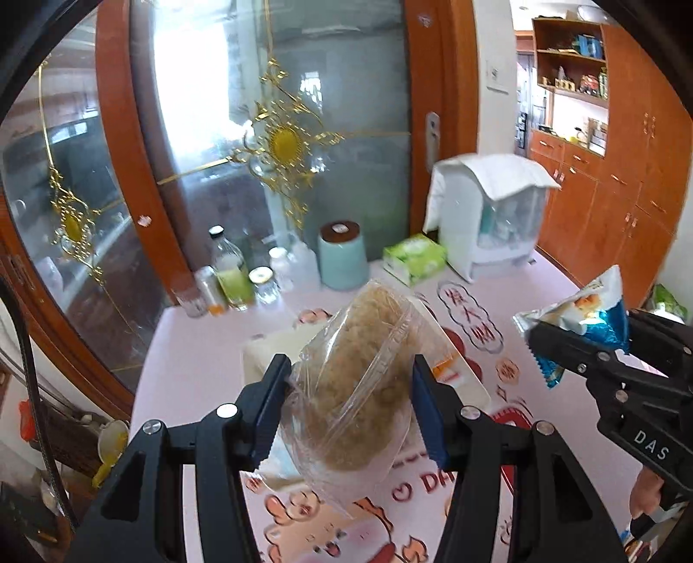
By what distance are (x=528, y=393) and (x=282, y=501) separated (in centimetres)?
44.5

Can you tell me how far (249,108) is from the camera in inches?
16.56

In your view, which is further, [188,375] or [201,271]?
[201,271]

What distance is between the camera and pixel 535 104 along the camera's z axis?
5.209ft

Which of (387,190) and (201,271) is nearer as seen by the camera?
(201,271)

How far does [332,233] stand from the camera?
0.57 meters

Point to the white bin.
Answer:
[269,347]

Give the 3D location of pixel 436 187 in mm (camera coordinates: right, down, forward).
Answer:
(215, -249, 563)

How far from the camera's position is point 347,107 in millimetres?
474

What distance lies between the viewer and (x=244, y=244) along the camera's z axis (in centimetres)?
60.7

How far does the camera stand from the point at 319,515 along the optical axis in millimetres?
272

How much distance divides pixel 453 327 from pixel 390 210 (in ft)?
1.13

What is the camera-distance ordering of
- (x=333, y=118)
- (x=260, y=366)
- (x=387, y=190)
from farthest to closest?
1. (x=387, y=190)
2. (x=333, y=118)
3. (x=260, y=366)

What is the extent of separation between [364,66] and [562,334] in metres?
0.60

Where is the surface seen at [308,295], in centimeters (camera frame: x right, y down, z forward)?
(-8.4, 0.3, 62.1)

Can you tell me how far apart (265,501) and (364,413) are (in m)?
0.34

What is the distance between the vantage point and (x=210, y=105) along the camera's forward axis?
15.44 inches

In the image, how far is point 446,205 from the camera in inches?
22.62
